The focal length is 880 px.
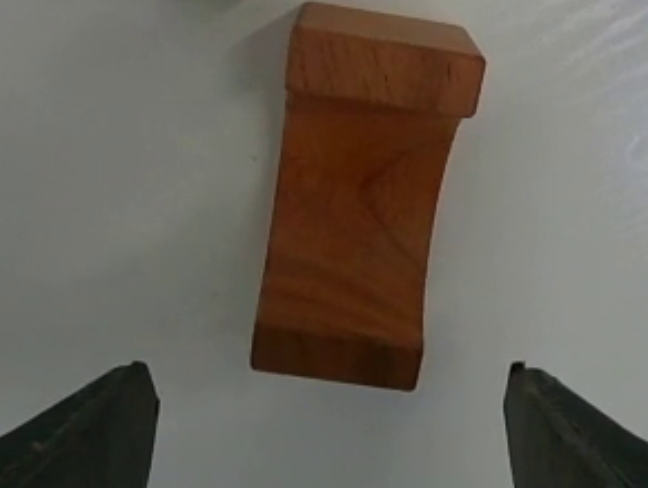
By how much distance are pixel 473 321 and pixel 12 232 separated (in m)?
0.094

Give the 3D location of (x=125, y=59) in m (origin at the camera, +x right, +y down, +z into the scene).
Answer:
(-0.036, -0.033, 0.162)

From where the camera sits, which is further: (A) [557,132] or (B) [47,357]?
(B) [47,357]

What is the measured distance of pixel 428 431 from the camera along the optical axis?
0.622ft

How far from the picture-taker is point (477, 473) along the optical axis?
193 millimetres

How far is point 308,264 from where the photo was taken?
159 millimetres

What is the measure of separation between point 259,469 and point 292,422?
1.5 cm

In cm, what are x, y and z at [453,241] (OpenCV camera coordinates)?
(2.6, 0.0, 17.2)

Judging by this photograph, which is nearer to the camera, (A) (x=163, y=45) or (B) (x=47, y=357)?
(A) (x=163, y=45)

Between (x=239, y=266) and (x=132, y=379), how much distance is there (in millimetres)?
42

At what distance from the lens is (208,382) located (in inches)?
7.36

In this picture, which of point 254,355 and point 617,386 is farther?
point 617,386

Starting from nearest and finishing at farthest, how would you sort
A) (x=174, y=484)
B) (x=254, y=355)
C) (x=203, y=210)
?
(x=254, y=355) → (x=203, y=210) → (x=174, y=484)

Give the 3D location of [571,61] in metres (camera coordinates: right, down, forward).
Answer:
(0.045, -0.033, 0.158)

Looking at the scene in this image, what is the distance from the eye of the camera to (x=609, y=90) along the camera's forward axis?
160 millimetres

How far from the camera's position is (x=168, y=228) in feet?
0.571

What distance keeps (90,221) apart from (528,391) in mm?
93

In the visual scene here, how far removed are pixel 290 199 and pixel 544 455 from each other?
0.219 ft

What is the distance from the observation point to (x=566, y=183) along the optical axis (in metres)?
0.167

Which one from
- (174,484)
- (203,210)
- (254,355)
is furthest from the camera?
(174,484)

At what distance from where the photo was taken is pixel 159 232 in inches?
6.87

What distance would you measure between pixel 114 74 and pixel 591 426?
0.105 m

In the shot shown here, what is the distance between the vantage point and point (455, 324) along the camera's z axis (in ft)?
0.588
